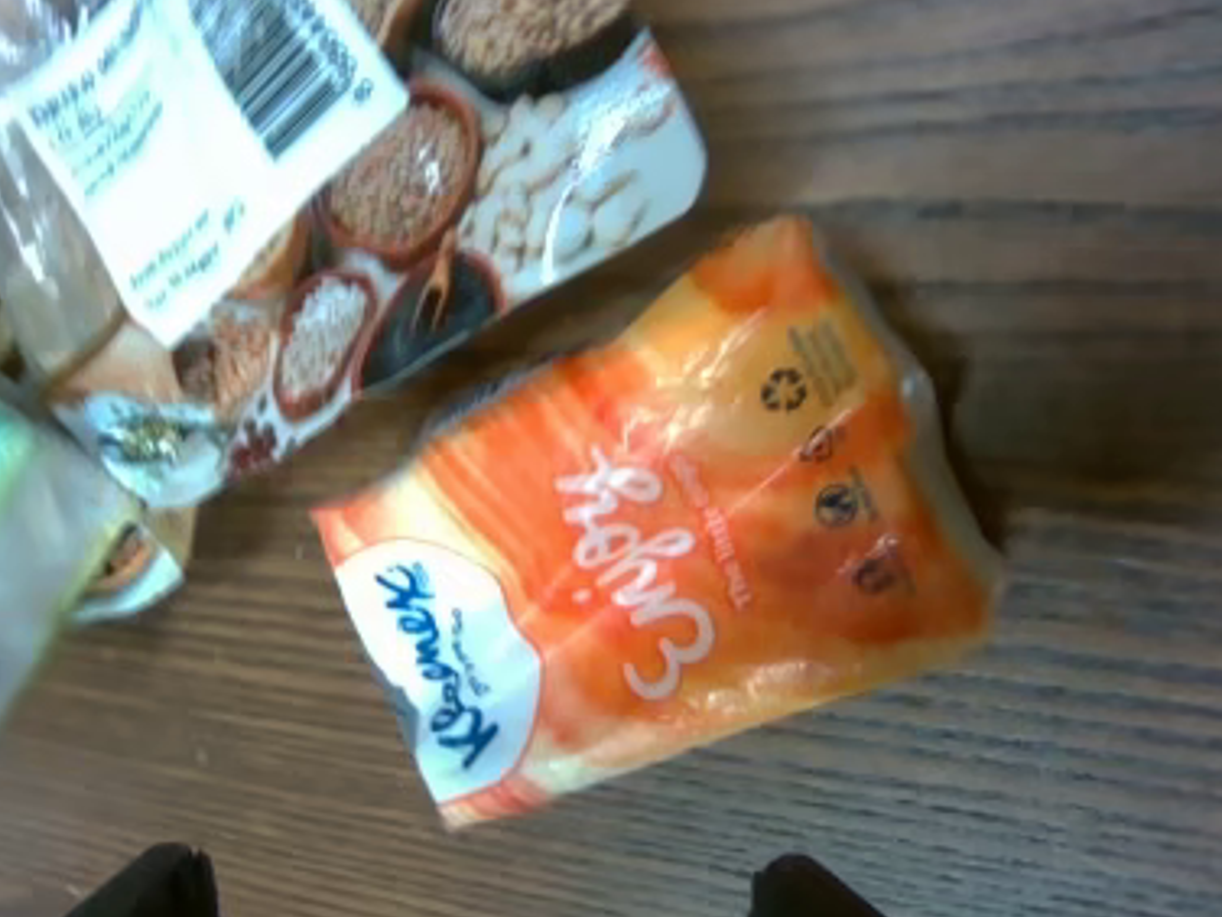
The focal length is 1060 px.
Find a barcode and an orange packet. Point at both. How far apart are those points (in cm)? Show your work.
Barcode: at (287, 82), depth ≈ 11.6 cm
Orange packet: at (671, 554), depth ≈ 11.8 cm
Gap in the image plane ≈ 6.7 cm
Depth gap = 11.8 − 11.6 = 0.2 cm
Total distance = √(gap in the image plane² + depth gap²) = √(6.7² + 0.2²) = 6.7 cm
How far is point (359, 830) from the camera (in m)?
0.19
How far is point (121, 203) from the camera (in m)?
0.13
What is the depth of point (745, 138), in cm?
13.2
